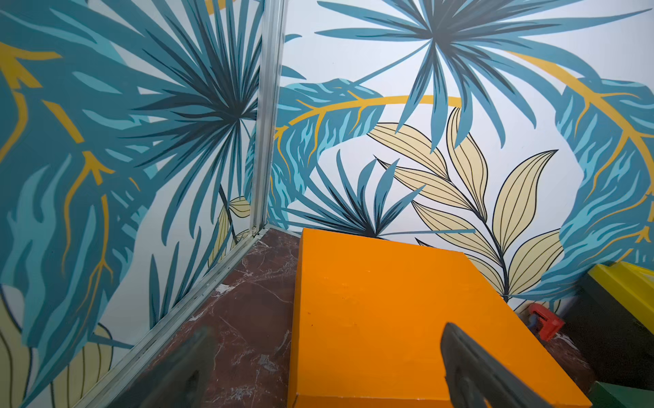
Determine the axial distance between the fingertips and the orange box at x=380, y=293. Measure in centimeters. Roughly 17.5 cm
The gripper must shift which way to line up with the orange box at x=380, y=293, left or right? Right
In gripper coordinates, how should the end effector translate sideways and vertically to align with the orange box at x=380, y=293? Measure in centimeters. 7.7 cm right, 16.8 cm down
